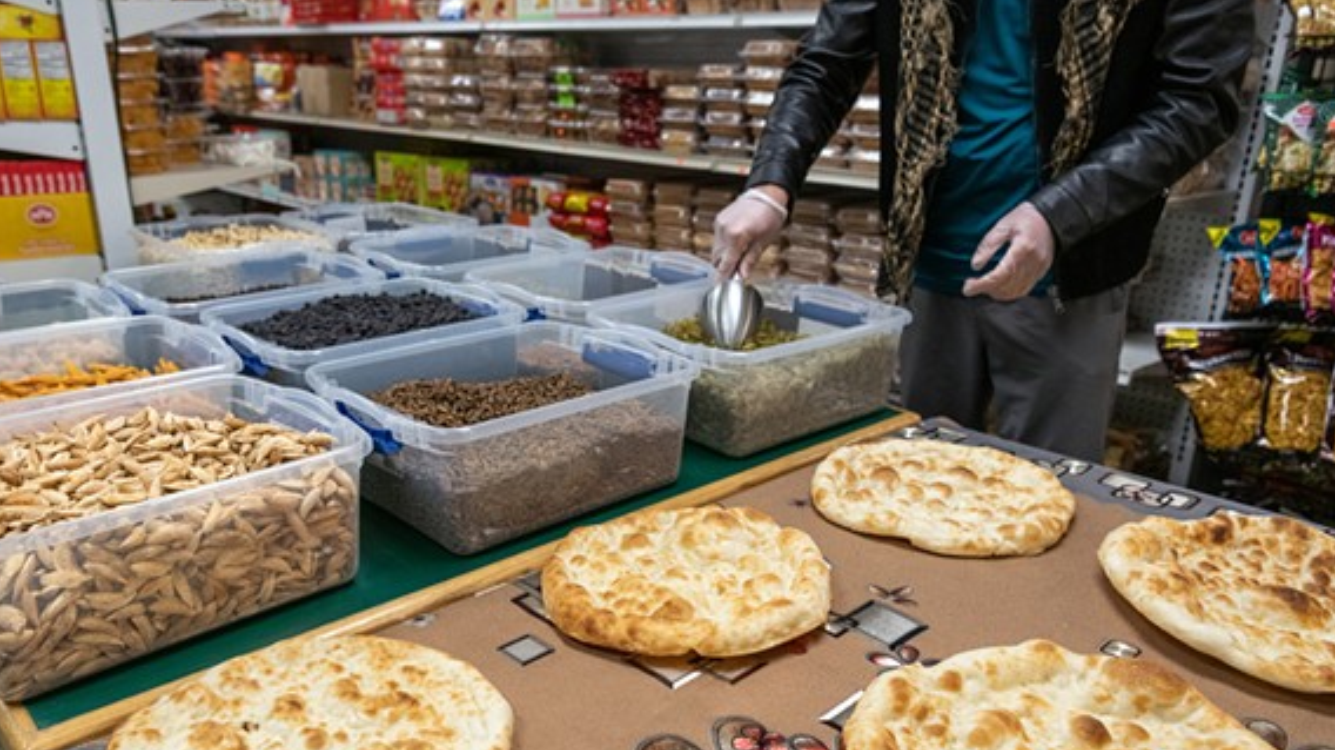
Which is at less depth: the bulk food bin at (121, 546) or the hanging snack bag at (1218, 377)?
Answer:
The bulk food bin
